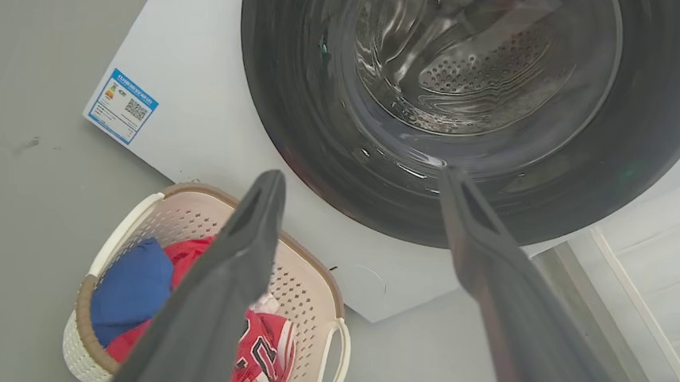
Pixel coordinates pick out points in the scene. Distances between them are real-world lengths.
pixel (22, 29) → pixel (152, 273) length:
0.465 metres
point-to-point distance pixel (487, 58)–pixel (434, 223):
0.221 metres
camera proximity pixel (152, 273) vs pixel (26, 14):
pixel (152, 273)
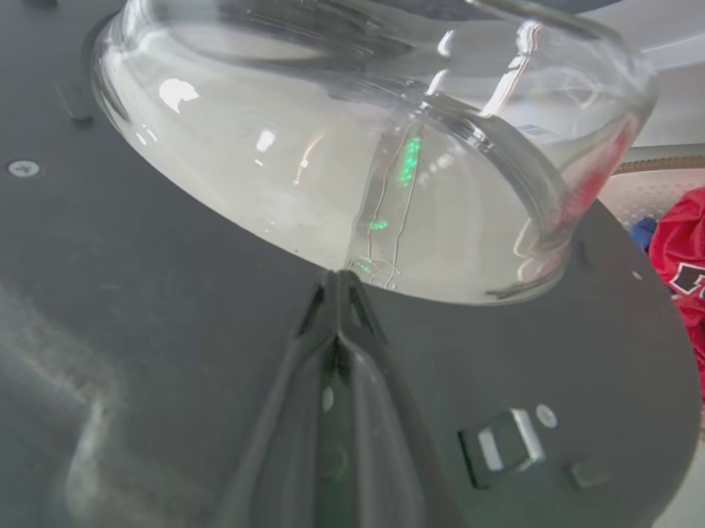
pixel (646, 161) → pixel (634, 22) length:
0.159 metres
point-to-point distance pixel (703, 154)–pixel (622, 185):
0.100 metres
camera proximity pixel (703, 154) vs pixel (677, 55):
pixel (677, 55)
